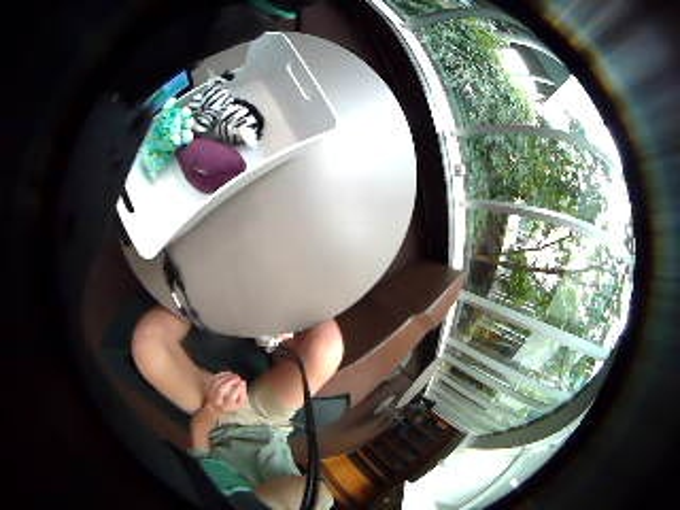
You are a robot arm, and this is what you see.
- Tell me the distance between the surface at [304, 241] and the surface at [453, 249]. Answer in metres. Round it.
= 1.27
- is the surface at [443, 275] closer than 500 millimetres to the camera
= no
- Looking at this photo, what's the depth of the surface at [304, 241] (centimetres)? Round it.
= 36
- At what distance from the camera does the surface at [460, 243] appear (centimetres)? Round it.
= 124
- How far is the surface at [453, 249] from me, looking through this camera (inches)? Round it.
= 46
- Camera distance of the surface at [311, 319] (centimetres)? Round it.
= 42
